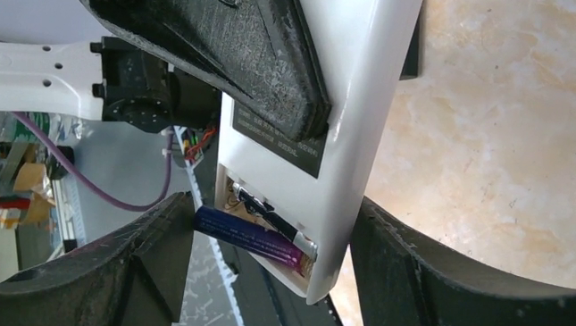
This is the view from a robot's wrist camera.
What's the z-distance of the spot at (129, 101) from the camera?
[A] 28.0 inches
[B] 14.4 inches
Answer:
B
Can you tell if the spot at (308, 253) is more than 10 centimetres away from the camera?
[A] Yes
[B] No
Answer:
A
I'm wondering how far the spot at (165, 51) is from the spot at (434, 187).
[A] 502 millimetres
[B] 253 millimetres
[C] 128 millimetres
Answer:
B
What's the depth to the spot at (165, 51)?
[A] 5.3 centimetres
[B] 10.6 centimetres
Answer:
B
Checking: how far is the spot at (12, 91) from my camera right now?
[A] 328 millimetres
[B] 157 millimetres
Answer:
A
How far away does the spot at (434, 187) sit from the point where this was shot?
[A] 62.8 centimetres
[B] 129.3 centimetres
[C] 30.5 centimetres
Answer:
C
